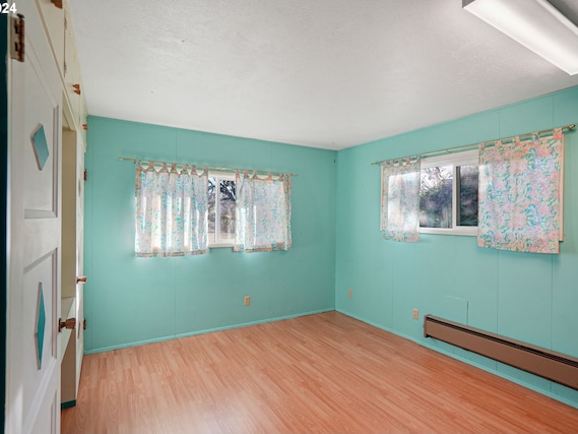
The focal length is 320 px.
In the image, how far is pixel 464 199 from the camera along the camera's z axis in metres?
3.27

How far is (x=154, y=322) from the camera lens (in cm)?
365

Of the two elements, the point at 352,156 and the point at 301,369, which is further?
the point at 352,156

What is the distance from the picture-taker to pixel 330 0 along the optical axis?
59.9 inches

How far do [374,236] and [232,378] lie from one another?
2.45 metres

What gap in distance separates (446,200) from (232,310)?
2865 millimetres

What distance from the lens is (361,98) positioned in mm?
2755

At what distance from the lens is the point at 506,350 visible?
2.70 meters

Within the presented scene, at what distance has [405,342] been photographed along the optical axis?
3654 millimetres

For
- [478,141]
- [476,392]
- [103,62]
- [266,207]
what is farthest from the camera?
[266,207]

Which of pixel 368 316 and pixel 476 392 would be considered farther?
pixel 368 316

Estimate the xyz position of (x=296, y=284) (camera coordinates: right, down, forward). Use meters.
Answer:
(0.11, 0.96, 4.60)

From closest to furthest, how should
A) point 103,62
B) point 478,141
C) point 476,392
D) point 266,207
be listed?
point 103,62 < point 476,392 < point 478,141 < point 266,207

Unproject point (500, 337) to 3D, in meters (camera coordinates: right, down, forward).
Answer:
(1.86, 1.07, 2.79)

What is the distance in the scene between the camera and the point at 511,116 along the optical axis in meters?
2.85

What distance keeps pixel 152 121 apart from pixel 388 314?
3.58 m

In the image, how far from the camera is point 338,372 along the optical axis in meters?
2.94

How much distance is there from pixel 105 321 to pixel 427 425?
313cm

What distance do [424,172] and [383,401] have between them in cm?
243

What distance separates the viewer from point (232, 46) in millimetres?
1945

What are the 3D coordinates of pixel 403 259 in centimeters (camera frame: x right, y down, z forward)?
(138, 51, 383)

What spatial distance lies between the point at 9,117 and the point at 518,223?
129 inches

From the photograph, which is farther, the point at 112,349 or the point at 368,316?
the point at 368,316
